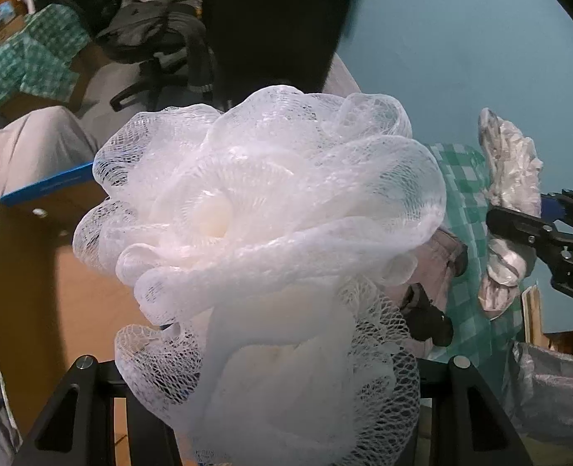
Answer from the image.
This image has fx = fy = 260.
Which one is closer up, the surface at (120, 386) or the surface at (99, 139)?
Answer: surface at (120, 386)
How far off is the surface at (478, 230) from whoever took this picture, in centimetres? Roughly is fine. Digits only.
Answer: 36
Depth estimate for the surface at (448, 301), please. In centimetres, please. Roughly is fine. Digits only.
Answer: 31
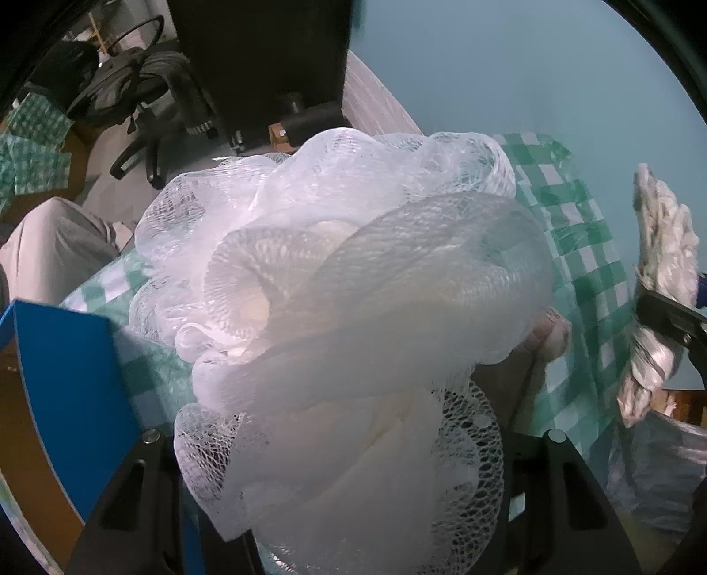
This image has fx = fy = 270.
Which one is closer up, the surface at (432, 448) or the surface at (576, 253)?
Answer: surface at (432, 448)
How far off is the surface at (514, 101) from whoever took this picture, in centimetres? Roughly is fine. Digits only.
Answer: 29
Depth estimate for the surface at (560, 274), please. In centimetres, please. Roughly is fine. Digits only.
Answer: 23
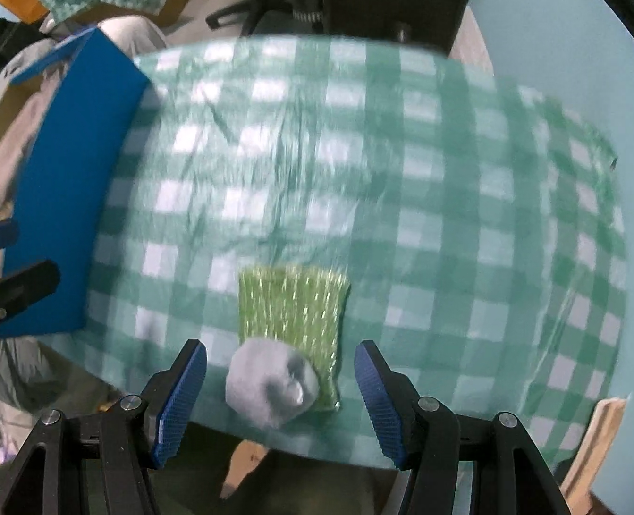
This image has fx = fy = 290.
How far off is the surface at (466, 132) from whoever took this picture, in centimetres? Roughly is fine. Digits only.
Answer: 22
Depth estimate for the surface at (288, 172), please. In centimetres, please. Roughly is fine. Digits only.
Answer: 23
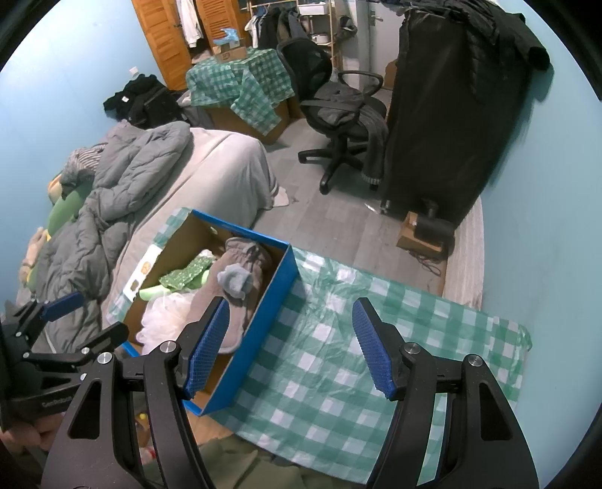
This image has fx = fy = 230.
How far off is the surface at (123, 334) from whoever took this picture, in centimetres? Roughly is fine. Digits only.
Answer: 14
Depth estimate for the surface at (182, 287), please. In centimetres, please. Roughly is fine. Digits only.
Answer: 38
